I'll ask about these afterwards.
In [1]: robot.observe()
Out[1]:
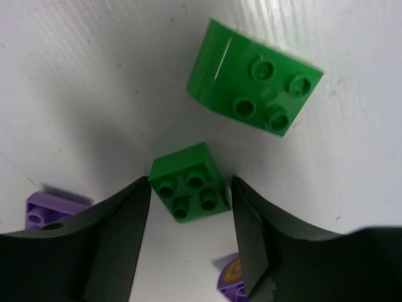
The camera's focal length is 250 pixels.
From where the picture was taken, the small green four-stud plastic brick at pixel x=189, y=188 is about 12.5 centimetres away.
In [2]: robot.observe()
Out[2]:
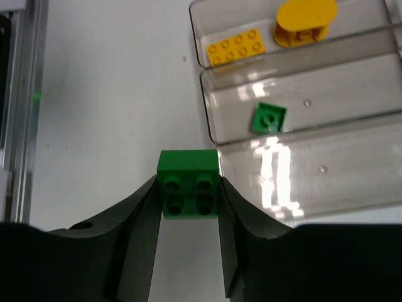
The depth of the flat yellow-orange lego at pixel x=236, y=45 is 28.6 centimetres.
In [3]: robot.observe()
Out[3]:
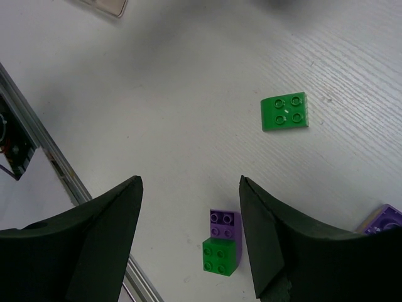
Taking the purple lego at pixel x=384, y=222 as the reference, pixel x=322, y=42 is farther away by 3.8 centimetres.
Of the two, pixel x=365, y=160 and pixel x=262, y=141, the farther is pixel x=262, y=141.
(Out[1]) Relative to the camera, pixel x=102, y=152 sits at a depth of 13.8 centimetres.
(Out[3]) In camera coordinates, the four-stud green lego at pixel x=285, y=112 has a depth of 23.9 centimetres.
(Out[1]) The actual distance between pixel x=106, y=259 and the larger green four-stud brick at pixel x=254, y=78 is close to 8.3 centimetres.
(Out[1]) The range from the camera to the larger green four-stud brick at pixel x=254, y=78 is 9.3 centimetres.
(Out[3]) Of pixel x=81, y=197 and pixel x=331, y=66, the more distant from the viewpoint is pixel x=81, y=197.
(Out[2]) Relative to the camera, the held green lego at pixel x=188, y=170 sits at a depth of 12.6 centimetres.
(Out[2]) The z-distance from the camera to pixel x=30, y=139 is 34.0 centimetres.
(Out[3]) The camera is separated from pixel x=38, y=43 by 49.9 centimetres.
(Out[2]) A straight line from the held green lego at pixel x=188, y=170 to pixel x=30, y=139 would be 31.8 centimetres long.
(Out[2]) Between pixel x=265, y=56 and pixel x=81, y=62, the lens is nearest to pixel x=265, y=56.
